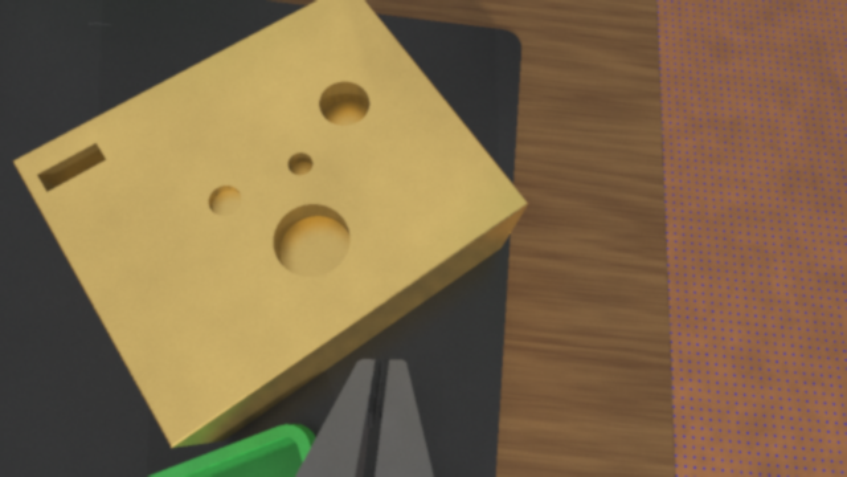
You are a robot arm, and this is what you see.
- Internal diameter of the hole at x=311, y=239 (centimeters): 3.0 cm
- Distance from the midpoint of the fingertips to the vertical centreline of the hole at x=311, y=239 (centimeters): 6.1 cm
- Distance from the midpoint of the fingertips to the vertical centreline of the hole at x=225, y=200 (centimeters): 9.5 cm
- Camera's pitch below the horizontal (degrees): 72°
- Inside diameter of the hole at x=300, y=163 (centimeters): 1.0 cm
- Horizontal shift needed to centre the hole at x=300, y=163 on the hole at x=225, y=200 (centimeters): 3.3 cm
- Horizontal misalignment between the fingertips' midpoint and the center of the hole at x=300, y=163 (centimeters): 9.3 cm
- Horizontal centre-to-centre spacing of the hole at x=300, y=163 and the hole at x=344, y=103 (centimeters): 3.3 cm
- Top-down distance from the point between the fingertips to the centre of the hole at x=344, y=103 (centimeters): 11.6 cm
